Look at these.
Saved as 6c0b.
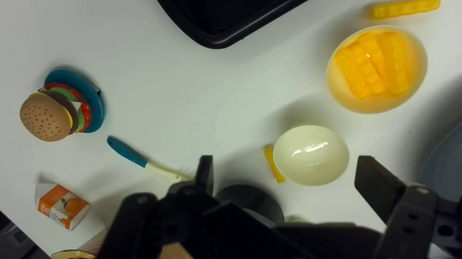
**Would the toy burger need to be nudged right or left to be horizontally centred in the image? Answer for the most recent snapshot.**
right

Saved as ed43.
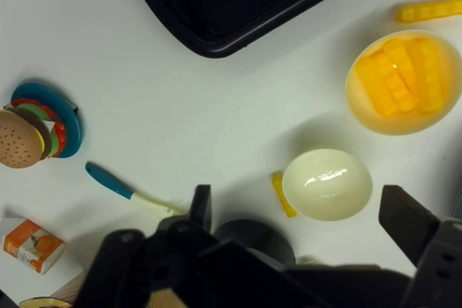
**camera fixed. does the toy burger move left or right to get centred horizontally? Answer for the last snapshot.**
right

